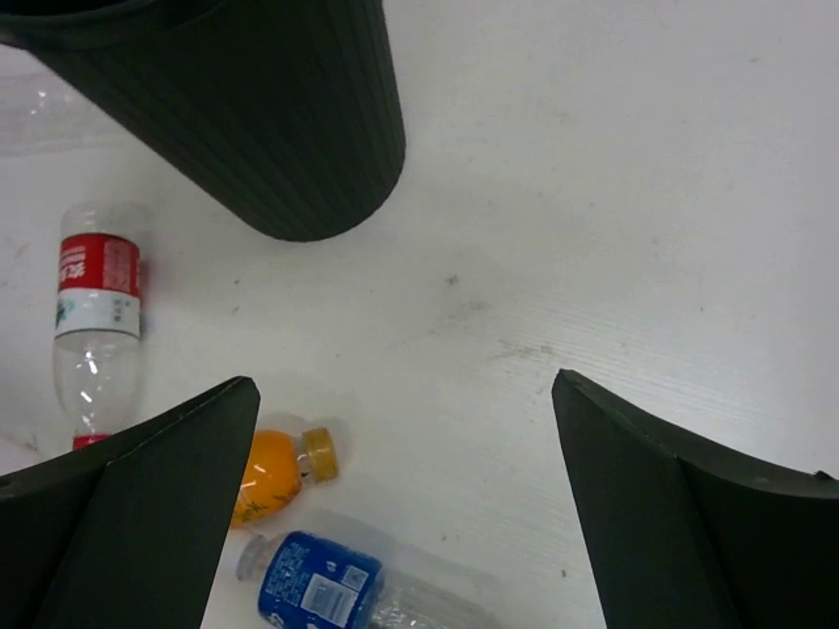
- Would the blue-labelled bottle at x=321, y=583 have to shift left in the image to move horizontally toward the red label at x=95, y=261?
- Yes
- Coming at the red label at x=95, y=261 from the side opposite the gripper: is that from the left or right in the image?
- Left
